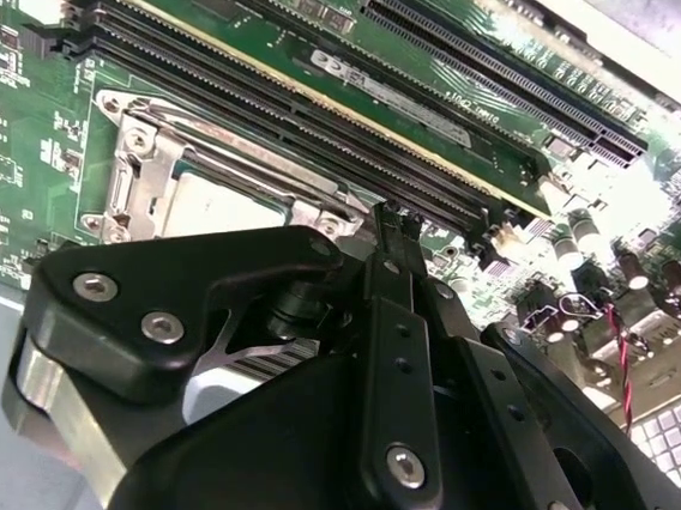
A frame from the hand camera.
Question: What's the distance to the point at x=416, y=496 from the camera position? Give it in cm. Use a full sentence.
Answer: From the lens, the point at x=416, y=496 is about 6.0 centimeters away.

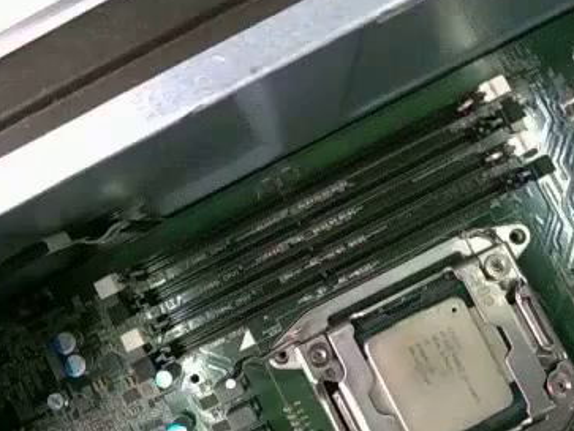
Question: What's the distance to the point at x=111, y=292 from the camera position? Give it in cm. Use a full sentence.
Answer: From the lens, the point at x=111, y=292 is about 21.1 centimeters away.

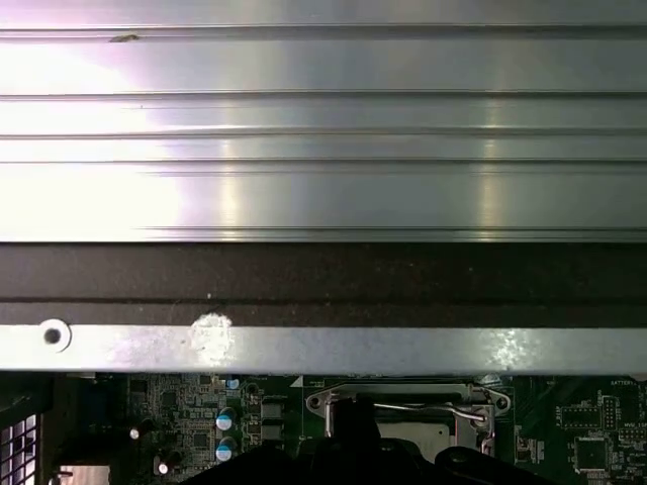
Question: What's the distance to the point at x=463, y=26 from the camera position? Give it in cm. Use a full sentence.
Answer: From the lens, the point at x=463, y=26 is about 23.4 centimeters away.

